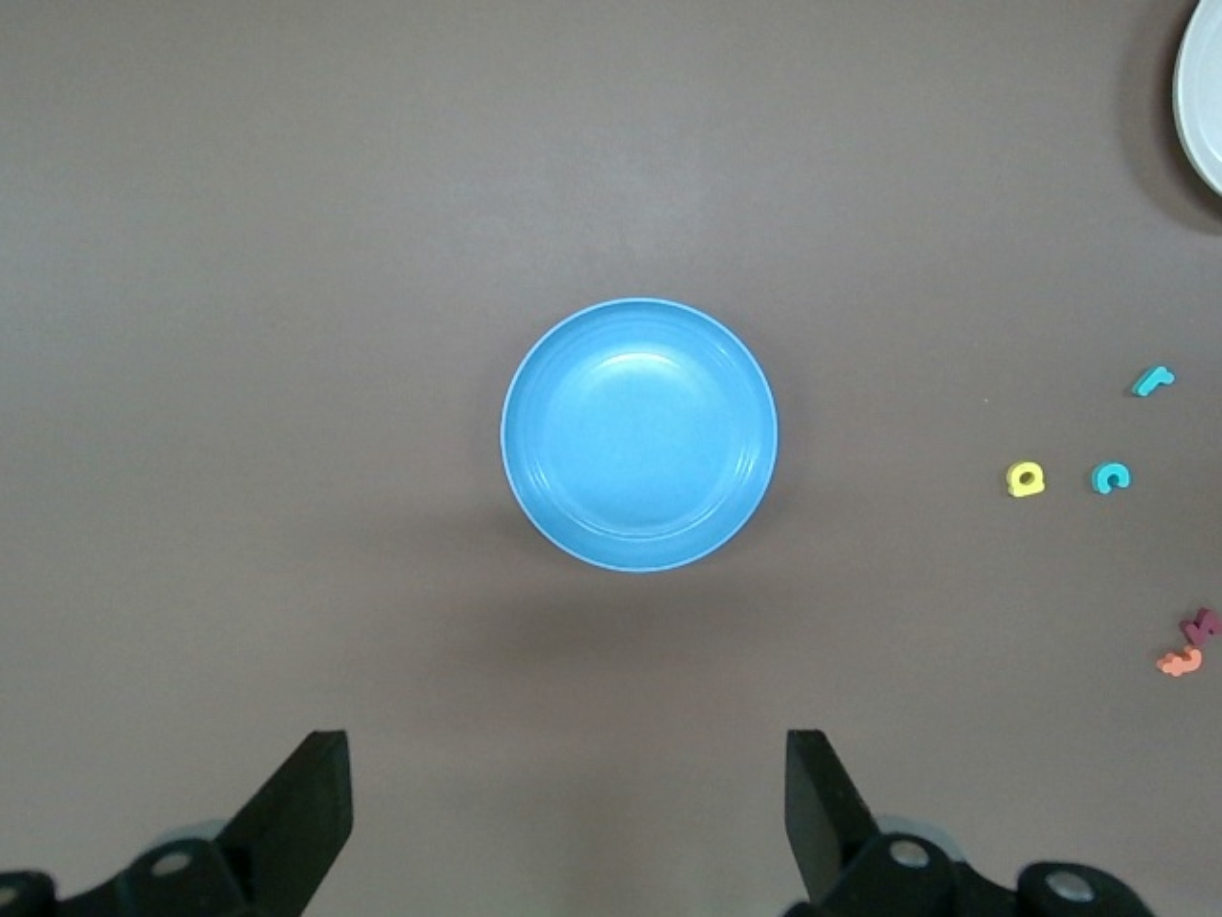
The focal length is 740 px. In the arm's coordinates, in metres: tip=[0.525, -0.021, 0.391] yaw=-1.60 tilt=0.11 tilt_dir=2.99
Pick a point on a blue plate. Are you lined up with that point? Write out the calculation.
Blue plate: at (640, 434)
Going straight down, the gripper lands at: (609, 446)
Gap right in the image ~ 0.023 m
Gap up in the image ~ 0.009 m
Image right, in the arm's axes = (cos(yaw), sin(yaw)) = (cos(-1.60), sin(-1.60)) = (-0.029, -1.000)
Image up, in the arm's axes = (-sin(yaw), cos(yaw)) = (1.000, -0.029)
Move = gap right * image right + gap up * image up = 0.023 * (-0.029, -1.000) + 0.009 * (1.000, -0.029) = (0.008, -0.023) m
New position = tip + move = (0.525, -0.021) + (0.008, -0.023) = (0.533, -0.044) m
Length of the move = sqrt(0.008**2 + (-0.023)**2) = 0.024 m
Lined up (within 0.02 m)? 0.024 >= 0.02, so no
